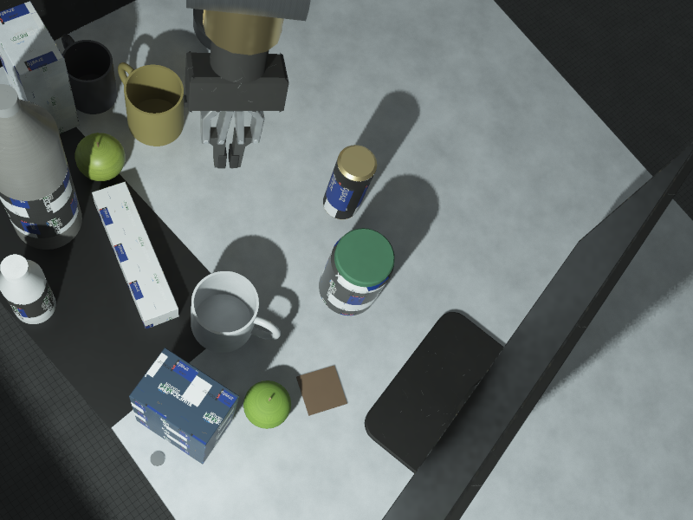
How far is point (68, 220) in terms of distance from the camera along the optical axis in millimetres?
1079

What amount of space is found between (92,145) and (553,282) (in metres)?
0.63

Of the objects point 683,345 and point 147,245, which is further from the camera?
point 683,345

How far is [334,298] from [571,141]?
492mm

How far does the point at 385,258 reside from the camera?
41.67 inches

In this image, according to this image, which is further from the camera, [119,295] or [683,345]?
[683,345]

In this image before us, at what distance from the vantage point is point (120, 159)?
113.7cm

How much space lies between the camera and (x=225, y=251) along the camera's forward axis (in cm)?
116.4

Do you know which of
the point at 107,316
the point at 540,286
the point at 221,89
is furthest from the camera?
the point at 540,286

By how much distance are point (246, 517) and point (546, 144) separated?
0.72m

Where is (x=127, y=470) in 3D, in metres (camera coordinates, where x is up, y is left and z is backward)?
(-0.440, 0.458, -1.759)

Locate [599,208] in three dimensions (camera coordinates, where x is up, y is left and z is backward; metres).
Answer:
(0.080, -0.390, -1.296)

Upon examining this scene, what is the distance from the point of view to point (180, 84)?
1145 mm

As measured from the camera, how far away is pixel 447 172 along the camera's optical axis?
127.2 centimetres

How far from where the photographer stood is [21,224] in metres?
1.05

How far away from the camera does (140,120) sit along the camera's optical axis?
1.14 m

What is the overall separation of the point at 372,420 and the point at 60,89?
1.947 ft

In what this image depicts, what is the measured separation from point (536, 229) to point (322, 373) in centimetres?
39.9

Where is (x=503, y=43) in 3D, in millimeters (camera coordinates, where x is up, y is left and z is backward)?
(354, -258, -1377)

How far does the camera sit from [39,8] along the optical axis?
4.523 feet

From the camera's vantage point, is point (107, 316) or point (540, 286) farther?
point (540, 286)

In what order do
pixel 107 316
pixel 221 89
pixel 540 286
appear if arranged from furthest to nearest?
pixel 540 286, pixel 107 316, pixel 221 89

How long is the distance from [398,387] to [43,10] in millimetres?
857
